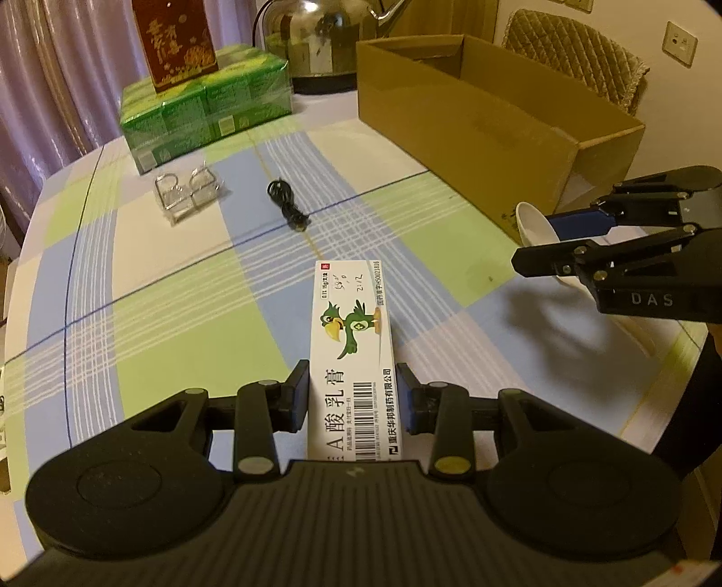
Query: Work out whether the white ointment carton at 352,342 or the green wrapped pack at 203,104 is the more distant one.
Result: Probably the green wrapped pack.
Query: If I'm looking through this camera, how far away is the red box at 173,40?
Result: Looks like 33.1 centimeters.
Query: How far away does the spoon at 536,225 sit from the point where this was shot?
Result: I'd say 18.9 centimeters.
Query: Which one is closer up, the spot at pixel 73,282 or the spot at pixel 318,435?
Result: Pretty sure it's the spot at pixel 318,435.
